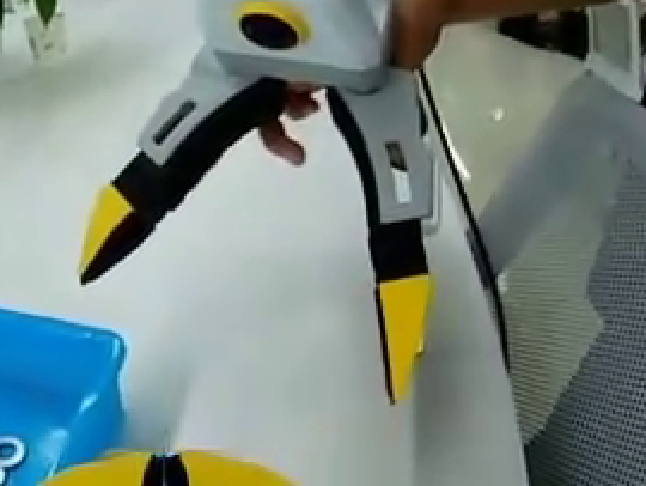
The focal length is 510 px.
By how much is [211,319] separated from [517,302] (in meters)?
0.226

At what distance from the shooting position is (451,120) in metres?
2.853

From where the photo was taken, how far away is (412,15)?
226 mm

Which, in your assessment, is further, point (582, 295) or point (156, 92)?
point (156, 92)

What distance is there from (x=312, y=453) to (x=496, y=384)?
0.123 m

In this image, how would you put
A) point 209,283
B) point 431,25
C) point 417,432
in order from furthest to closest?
point 209,283 → point 417,432 → point 431,25

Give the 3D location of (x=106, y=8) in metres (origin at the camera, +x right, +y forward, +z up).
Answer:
(-0.508, 1.081, 0.594)

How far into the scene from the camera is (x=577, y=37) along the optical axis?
14.408 feet

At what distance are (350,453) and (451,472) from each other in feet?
0.181

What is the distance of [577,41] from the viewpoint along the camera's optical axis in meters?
4.393

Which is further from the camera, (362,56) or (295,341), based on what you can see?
(295,341)

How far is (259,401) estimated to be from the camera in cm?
25.9

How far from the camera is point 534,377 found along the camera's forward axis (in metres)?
0.318

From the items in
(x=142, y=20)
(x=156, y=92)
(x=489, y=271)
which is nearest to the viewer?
(x=489, y=271)

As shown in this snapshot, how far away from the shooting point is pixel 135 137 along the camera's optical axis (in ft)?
1.603

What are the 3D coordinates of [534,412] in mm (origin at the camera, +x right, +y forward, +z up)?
(146, 301, -108)

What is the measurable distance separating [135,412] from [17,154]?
34.4cm

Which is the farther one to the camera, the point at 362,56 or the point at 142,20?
the point at 142,20

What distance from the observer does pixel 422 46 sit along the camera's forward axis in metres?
0.233

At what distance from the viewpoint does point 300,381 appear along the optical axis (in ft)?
0.899

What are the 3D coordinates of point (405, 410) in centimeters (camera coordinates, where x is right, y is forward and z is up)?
(5.0, 26.8, -9.0)

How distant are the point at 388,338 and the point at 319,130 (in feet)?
1.241

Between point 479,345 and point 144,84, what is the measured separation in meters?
0.533
